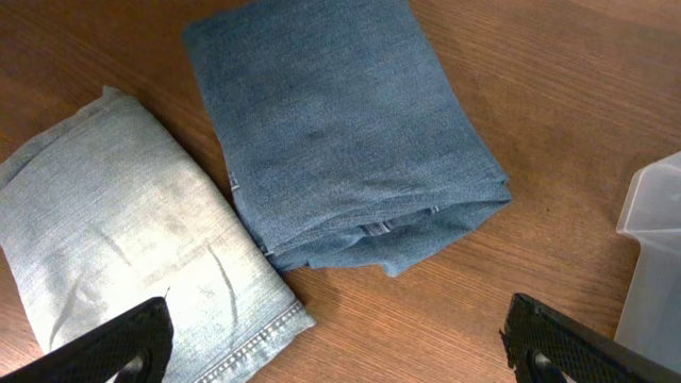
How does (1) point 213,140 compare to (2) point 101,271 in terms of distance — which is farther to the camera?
(1) point 213,140

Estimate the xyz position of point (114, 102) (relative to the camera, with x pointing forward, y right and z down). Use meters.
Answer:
(0.287, -0.190, -0.075)

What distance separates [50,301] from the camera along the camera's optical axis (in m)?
0.243

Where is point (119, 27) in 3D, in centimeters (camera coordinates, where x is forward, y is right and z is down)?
(33.9, -22.0, -16.4)

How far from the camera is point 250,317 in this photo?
24.9 cm

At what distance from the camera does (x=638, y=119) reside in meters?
0.304

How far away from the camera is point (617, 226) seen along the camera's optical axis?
287 mm

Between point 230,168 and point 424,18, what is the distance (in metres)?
0.233

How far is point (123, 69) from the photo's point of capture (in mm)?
330

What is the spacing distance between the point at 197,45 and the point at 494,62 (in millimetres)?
259

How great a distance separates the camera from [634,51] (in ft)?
1.038

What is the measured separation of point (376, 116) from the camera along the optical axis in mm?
253

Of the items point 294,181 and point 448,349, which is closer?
point 294,181

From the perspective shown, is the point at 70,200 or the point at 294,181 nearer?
the point at 294,181

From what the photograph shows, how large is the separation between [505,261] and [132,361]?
0.278 meters

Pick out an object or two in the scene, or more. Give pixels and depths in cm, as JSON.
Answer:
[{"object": "jeans", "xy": [341, 128], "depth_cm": 25.0}, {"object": "light denim", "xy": [117, 245], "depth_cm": 25.5}]

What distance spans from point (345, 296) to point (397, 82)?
17.5 cm

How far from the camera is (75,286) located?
9.73 inches
